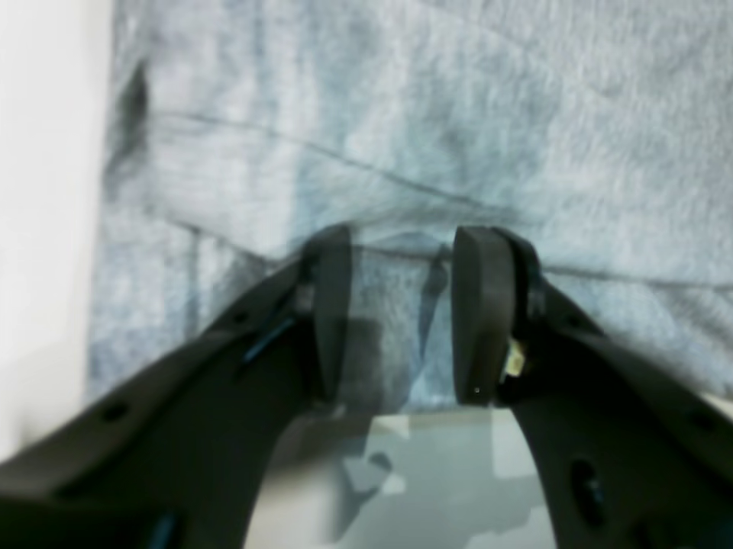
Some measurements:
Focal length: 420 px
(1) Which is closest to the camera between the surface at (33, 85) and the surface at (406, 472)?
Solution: The surface at (33, 85)
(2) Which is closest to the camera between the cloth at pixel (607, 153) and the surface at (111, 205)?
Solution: The surface at (111, 205)
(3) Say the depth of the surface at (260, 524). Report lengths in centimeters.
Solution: 13.8 centimeters
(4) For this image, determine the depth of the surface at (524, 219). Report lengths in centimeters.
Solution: 12.8 centimeters
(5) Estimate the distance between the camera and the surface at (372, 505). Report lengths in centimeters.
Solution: 14.8 centimeters
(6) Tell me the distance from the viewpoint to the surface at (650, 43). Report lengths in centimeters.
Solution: 14.2 centimeters
